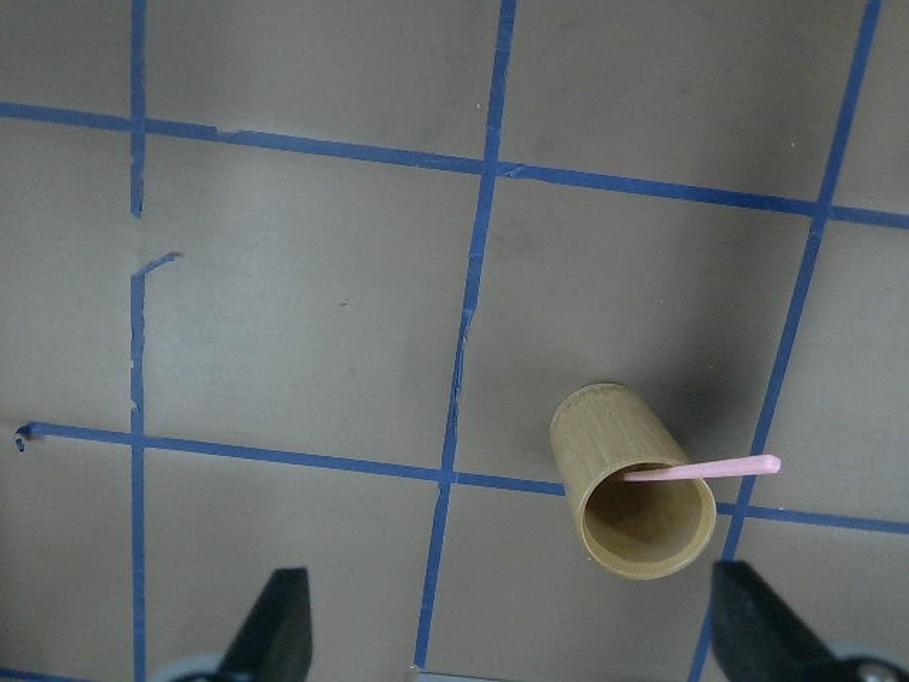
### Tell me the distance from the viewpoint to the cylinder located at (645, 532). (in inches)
about 17.3 inches

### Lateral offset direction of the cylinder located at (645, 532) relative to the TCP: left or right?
right

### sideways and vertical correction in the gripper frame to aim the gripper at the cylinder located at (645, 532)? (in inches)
right: 4.4 inches, down: 3.9 inches

